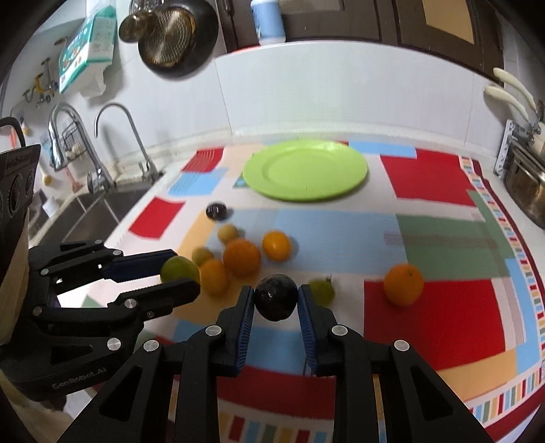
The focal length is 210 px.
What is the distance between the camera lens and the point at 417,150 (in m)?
0.359

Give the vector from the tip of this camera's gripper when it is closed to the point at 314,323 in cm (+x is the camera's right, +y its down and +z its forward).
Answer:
(1.5, 0.0, -5.0)

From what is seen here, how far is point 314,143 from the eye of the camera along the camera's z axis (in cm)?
41.1

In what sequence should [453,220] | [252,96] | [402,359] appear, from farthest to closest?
[252,96], [453,220], [402,359]

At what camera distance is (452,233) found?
216 mm

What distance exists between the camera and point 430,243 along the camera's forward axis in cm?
21.3

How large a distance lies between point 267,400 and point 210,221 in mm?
248

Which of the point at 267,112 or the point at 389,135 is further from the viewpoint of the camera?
the point at 267,112

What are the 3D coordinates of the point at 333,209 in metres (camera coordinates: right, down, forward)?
(0.081, -0.035, 0.284)

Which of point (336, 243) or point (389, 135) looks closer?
point (336, 243)

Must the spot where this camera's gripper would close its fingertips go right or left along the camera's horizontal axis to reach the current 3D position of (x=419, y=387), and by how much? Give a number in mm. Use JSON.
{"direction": "right", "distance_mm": 48}

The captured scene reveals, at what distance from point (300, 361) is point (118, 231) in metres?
0.399

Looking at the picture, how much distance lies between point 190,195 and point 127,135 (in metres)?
0.437

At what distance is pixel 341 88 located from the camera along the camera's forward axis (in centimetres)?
33.8

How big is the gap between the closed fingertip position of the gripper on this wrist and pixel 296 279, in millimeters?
88

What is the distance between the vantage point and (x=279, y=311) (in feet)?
0.354

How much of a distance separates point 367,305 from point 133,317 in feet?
0.620

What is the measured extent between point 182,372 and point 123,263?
106 millimetres

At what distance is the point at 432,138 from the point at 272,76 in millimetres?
378

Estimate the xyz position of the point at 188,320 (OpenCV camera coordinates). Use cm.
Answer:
(-9.1, 9.1, 19.4)

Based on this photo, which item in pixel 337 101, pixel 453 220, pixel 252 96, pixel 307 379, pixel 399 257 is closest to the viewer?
pixel 307 379

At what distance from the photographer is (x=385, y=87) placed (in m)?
0.307

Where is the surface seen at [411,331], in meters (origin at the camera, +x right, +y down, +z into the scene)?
(0.126, 0.090, 0.150)

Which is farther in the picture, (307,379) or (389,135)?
(389,135)

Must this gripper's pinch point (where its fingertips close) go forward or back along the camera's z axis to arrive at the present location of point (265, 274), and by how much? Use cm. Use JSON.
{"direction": "forward", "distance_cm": 9.6}

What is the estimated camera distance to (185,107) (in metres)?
0.427

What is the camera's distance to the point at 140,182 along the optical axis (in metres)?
0.526
